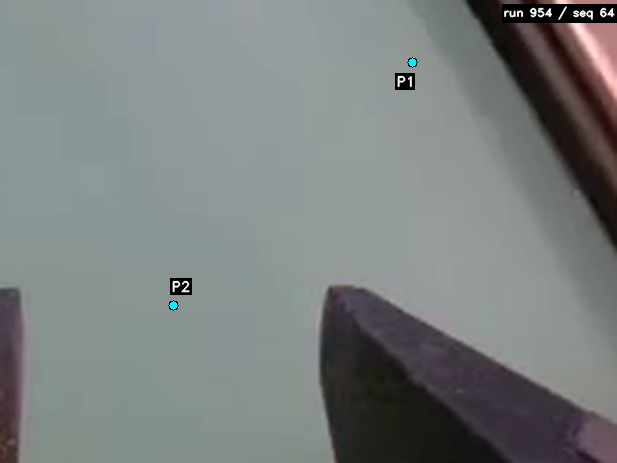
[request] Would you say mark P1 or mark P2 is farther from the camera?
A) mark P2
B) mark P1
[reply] B
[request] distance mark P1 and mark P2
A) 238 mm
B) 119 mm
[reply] B
